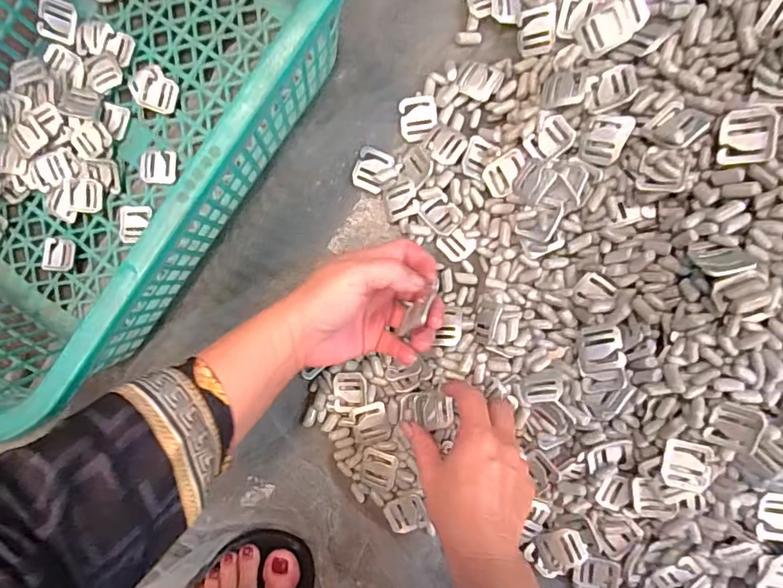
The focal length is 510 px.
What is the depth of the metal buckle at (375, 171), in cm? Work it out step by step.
Opposite edges: (383, 151), (365, 193)
Real span ≈ 3.9 cm
Span in the image = √((383 - 365)² + (193 - 151)²) = 46 px
Distance = focal length · real span / span in the image = 510 · 3.9 / 46 = 43.2 cm
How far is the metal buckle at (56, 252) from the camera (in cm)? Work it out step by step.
Opposite edges: (41, 254), (75, 254)
Real span ≈ 3.2 cm
Span in the image = 75 - 41 = 34 px
Distance = focal length · real span / span in the image = 510 · 3.2 / 34 = 48.0 cm
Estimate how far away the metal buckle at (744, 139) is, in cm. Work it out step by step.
Opposite edges: (717, 135), (779, 135)
Real span ≈ 4.1 cm
Span in the image = 779 - 717 = 62 px
Distance = focal length · real span / span in the image = 510 · 4.1 / 62 = 33.7 cm
